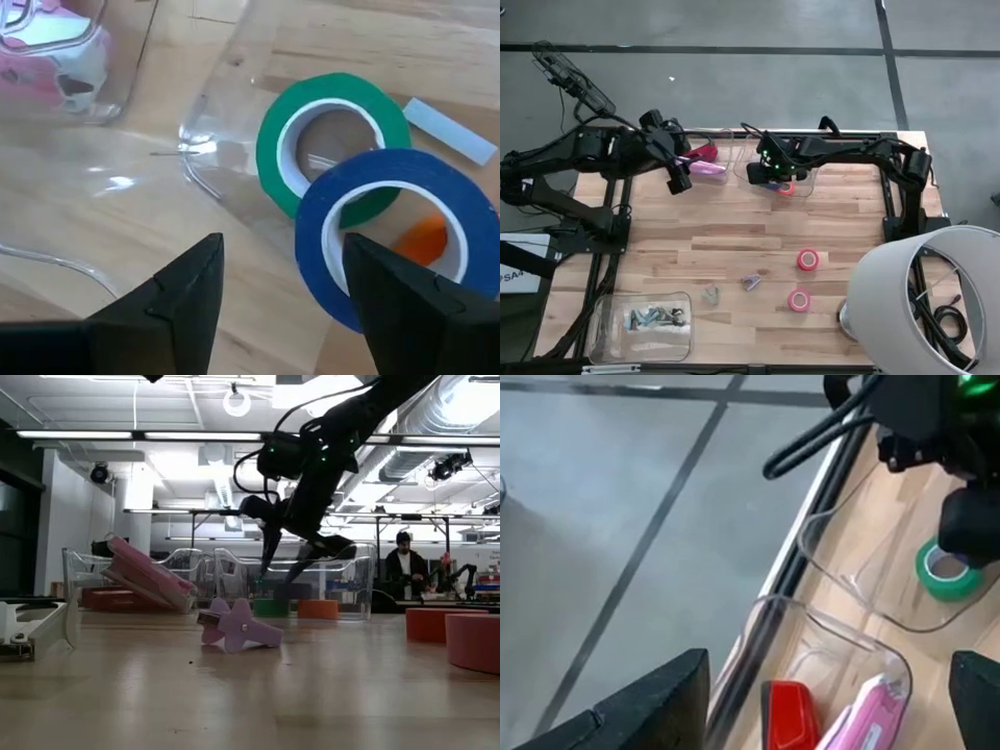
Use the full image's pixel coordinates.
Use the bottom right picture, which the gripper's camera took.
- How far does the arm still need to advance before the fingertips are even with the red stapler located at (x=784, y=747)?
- 0.262 meters
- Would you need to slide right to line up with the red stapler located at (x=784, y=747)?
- no
